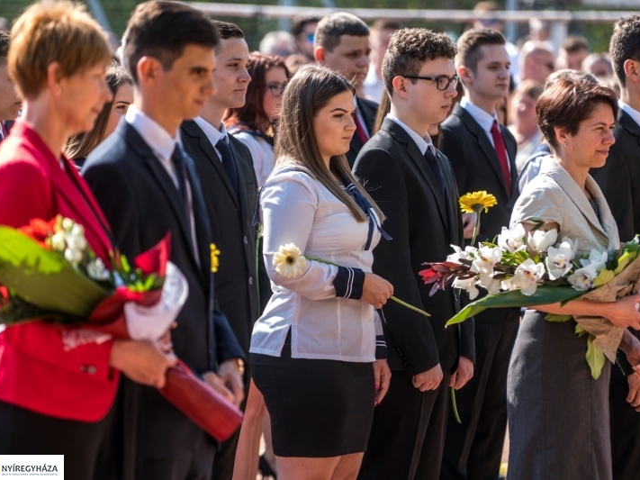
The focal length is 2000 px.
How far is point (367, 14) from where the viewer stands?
26231 millimetres

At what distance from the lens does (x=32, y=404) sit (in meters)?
5.40

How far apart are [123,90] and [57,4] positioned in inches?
161

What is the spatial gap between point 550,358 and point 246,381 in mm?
1344

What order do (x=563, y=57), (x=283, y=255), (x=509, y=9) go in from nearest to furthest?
1. (x=283, y=255)
2. (x=563, y=57)
3. (x=509, y=9)

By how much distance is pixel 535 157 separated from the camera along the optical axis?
449 inches

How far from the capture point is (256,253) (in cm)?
1003

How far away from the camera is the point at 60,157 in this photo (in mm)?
5771

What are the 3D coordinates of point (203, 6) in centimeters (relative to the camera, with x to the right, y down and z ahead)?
(-154, -310, 2651)

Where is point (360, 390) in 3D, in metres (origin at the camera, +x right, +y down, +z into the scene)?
(0.17, 0.62, 8.24)

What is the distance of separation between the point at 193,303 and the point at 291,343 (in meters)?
2.10

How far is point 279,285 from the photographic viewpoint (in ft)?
26.7

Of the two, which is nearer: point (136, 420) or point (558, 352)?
point (136, 420)

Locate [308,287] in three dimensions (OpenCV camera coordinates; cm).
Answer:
(-5, 19, 789)

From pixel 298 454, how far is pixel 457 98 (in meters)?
6.56

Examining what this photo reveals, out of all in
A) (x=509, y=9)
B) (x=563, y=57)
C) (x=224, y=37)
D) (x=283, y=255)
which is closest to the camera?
(x=283, y=255)

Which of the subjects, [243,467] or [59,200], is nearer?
[59,200]

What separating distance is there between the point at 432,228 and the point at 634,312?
1.25 meters

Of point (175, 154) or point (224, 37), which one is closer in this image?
point (175, 154)

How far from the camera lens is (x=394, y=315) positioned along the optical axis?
352 inches

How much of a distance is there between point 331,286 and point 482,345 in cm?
362

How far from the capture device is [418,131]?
31.6 ft

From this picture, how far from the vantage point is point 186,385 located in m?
5.49
